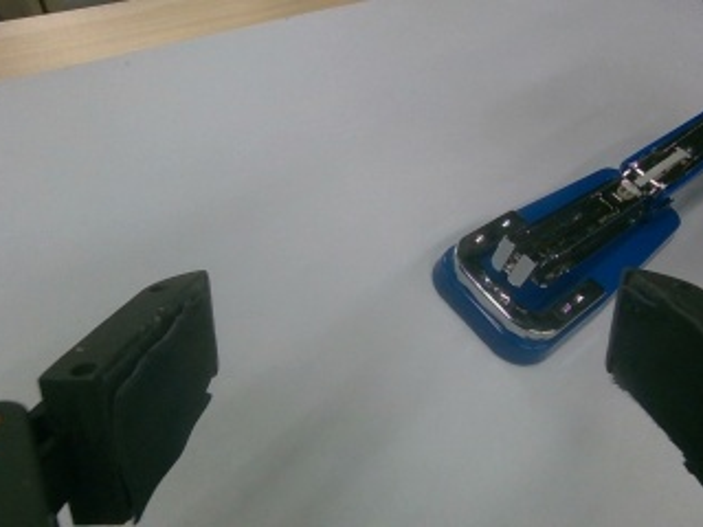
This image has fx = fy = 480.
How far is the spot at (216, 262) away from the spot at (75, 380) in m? Just about 0.132 meters.
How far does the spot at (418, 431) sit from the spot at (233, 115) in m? Close to 0.183 meters.
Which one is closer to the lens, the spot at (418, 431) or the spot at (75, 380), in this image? The spot at (75, 380), by the look of it.
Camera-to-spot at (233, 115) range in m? Estimated at 0.252 meters.
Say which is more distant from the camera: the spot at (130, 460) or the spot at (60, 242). The spot at (60, 242) is more distant.
